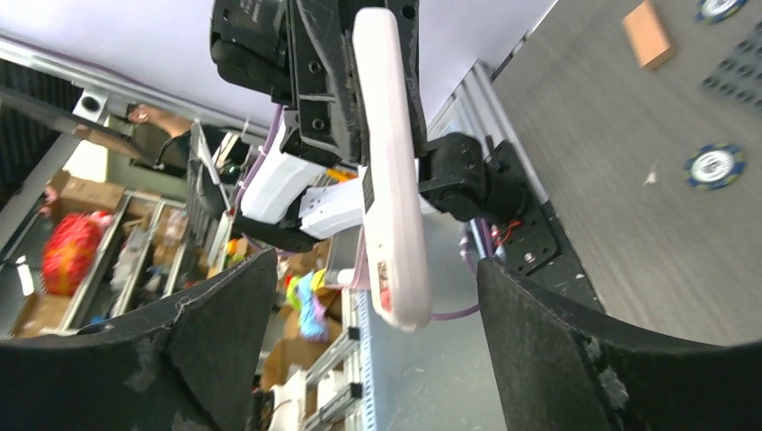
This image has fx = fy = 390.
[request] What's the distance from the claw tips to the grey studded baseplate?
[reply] 357 millimeters
